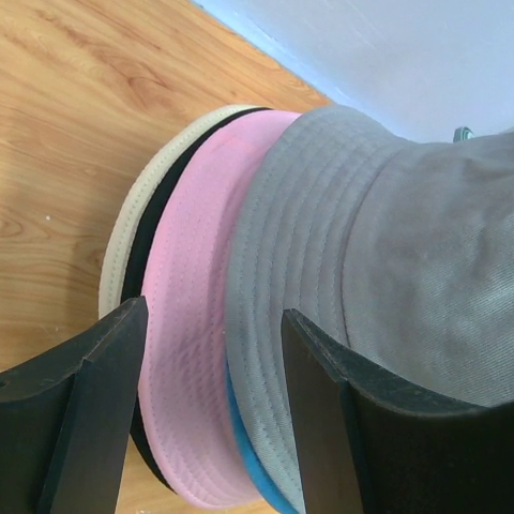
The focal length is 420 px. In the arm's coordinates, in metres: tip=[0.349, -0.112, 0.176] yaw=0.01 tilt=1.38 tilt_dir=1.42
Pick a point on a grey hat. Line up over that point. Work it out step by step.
Grey hat: pixel (412, 246)
Where the gripper would land: (50, 374)
Gap right in the picture ~ 0.049 m
Gap up in the picture ~ 0.024 m
Picture right, in the arm's axes = (cos(yaw), sin(yaw)) = (cos(0.01), sin(0.01)) = (1.000, 0.010)
Picture up, in the arm's axes = (-sin(yaw), cos(yaw)) = (-0.010, 1.000)
Move = gap right * picture right + gap up * picture up = 0.049 * (1.000, 0.010) + 0.024 * (-0.010, 1.000) = (0.049, 0.024) m
Goal = tip + move = (0.349, -0.112) + (0.049, 0.024) = (0.398, -0.088) m
Length of the move = sqrt(0.049**2 + 0.024**2) = 0.055 m
Lined up to begin with (within 0.02 m)? 0.055 >= 0.02, so no
